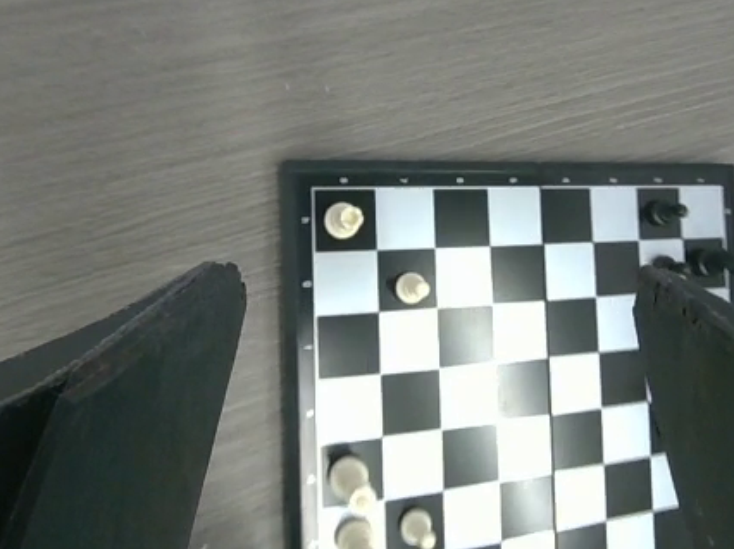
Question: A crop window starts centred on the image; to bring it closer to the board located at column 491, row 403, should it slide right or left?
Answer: Right.

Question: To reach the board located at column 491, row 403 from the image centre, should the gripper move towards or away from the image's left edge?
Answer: Away from.

